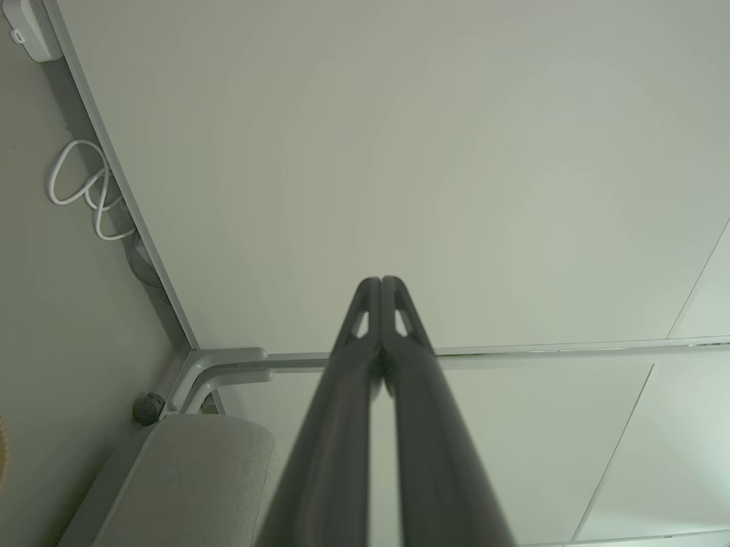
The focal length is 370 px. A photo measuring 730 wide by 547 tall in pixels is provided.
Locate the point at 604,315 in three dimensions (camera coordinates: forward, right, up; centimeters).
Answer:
(83.5, 56.8, -10.1)

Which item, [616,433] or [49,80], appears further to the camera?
[616,433]

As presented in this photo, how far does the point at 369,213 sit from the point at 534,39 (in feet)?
1.291

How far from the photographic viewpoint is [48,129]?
0.622m

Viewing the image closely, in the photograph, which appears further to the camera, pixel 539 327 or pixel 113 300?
pixel 539 327

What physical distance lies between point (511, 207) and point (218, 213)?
1.855 ft

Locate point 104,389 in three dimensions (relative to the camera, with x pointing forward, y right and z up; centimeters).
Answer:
(73.5, -49.8, -22.3)

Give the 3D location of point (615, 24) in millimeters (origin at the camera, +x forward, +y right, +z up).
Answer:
(510, 380, 379)

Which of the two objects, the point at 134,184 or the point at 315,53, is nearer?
the point at 315,53

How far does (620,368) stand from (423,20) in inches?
35.81

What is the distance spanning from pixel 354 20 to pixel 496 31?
8.47 inches

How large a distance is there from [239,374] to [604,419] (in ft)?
3.330

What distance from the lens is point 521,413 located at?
3.293 ft

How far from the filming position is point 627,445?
1.056 m

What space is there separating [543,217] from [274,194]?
52.1 cm

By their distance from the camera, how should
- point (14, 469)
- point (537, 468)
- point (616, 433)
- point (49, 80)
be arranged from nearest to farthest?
point (14, 469), point (49, 80), point (616, 433), point (537, 468)

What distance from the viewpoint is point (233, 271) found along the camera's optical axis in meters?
0.809

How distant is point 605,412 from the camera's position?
984 mm

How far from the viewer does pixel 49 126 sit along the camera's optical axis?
625 mm

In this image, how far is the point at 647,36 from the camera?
0.513 meters

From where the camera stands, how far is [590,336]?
0.877 m

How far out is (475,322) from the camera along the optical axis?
865mm

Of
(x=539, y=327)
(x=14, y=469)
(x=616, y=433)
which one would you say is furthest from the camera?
(x=616, y=433)
